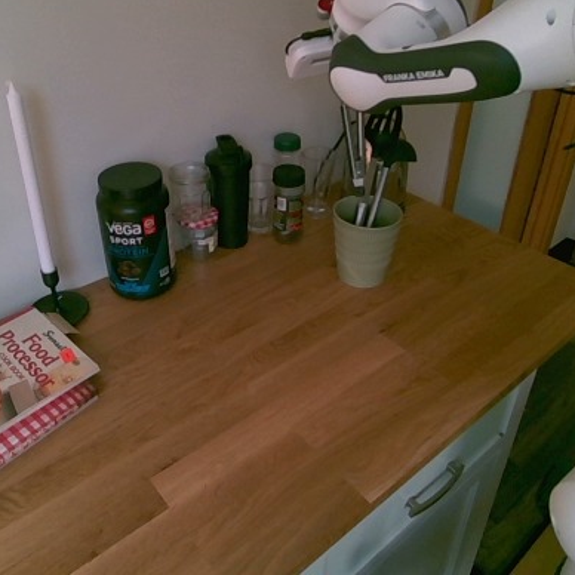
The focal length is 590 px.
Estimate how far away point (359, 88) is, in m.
0.678
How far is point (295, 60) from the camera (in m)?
0.851
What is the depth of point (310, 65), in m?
0.872
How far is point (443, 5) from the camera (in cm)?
68.1
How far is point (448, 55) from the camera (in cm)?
56.0
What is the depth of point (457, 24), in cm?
68.6
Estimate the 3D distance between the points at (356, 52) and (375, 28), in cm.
4.5
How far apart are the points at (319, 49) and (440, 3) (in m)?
0.195
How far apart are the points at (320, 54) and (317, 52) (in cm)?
0.6
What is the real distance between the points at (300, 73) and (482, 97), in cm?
36.6
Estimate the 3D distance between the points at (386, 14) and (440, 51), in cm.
15.4
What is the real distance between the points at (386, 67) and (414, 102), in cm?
4.9
